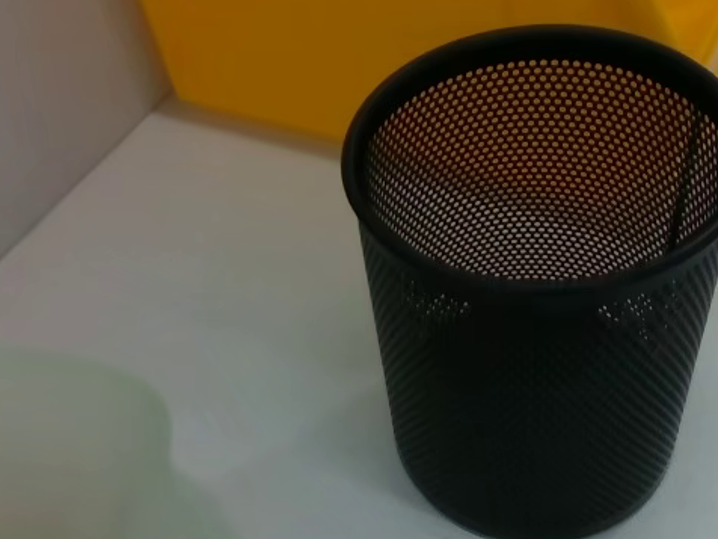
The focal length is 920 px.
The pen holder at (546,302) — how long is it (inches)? Around 5.0 inches long.
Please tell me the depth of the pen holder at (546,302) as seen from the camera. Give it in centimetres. It's roughly 16.7 centimetres from the lens.
